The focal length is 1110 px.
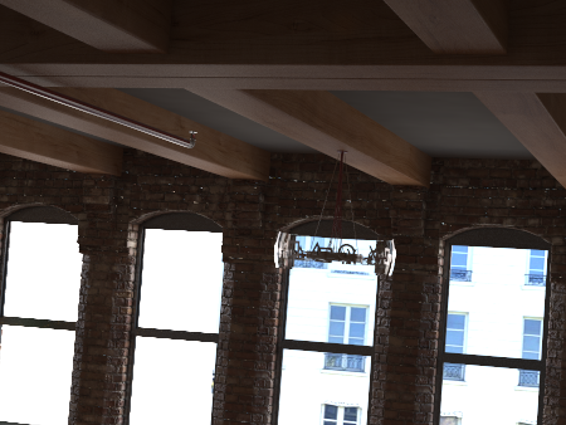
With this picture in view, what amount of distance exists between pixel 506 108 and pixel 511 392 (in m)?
4.31

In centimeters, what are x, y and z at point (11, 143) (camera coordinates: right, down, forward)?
(-210, -53, 884)

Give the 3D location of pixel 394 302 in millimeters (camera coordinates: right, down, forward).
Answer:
(950, 767, 9437)

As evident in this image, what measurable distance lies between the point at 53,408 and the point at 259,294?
2.41m

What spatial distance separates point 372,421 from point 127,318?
2.53 m

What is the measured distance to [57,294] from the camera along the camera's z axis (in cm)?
1084

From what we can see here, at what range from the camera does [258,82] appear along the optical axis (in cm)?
510

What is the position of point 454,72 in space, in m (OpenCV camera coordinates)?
(0.70, -0.57, 4.53)

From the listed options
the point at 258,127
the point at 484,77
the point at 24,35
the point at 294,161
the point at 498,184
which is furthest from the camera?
the point at 294,161

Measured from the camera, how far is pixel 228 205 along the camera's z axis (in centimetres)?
1003

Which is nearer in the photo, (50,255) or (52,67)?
(52,67)

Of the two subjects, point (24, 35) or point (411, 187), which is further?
point (411, 187)

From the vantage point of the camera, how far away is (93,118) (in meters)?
7.13

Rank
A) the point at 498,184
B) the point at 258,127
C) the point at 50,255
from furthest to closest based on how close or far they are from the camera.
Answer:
the point at 50,255 > the point at 498,184 > the point at 258,127

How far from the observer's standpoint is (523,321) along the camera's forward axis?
30.3 ft

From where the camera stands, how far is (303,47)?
4.64 metres

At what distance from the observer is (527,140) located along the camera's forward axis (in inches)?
251

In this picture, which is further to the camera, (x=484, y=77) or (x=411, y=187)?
(x=411, y=187)

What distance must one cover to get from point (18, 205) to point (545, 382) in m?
5.23

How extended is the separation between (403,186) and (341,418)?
6.93ft

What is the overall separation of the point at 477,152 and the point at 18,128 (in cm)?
364

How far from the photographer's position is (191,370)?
1023 centimetres

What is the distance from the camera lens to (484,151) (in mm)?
8825
